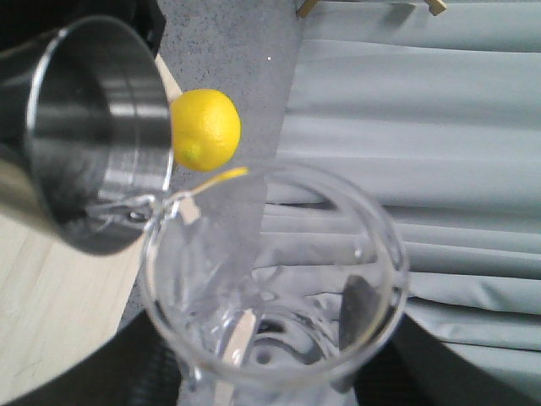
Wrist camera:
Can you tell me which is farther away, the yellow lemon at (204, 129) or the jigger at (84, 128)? the yellow lemon
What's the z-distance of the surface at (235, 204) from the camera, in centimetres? 10.9 centimetres
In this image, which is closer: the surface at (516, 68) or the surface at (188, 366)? the surface at (188, 366)
